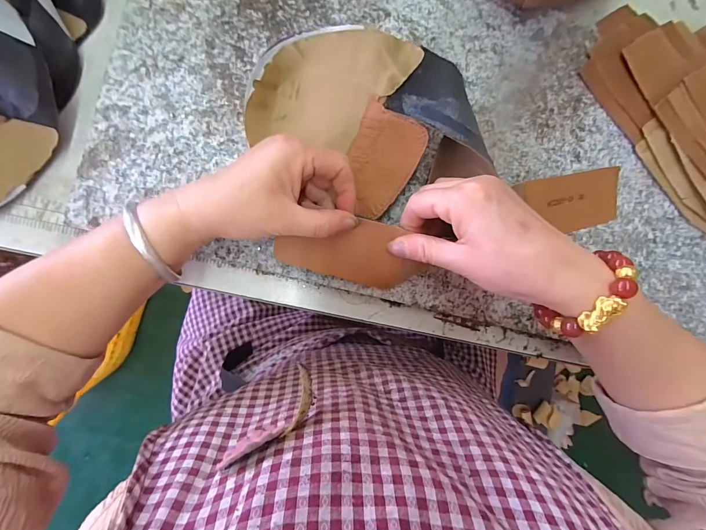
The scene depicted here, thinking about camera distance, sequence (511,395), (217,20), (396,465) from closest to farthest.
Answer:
(396,465)
(217,20)
(511,395)

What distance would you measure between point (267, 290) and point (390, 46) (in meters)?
0.22

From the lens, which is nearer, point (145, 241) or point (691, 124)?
point (145, 241)

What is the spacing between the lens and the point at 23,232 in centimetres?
28.9

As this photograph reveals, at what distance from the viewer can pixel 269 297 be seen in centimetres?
30.3

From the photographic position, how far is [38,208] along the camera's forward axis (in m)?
0.29

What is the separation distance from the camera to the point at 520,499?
0.555ft

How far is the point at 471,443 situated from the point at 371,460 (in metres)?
0.07

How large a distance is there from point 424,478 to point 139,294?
0.691ft

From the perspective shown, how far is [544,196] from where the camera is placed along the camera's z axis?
28.8 cm

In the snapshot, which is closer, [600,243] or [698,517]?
[698,517]

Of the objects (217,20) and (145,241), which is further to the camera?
(217,20)

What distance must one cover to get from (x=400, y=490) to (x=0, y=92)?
1.285 ft

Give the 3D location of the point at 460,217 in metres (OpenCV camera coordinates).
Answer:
(0.067, -0.029, 0.207)

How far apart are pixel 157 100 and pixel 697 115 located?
479 millimetres

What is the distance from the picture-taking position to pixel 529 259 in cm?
19.2

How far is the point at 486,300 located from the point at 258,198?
0.21 metres

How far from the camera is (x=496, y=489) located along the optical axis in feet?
0.57

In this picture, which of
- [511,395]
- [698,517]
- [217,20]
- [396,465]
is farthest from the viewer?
[511,395]

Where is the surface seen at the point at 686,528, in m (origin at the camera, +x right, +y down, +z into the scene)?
(0.206, 0.163, 0.207)

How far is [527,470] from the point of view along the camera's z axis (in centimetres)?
18.6

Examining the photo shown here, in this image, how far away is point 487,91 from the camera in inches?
12.10

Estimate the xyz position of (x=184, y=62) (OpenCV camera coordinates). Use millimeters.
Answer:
(-144, -173, 285)
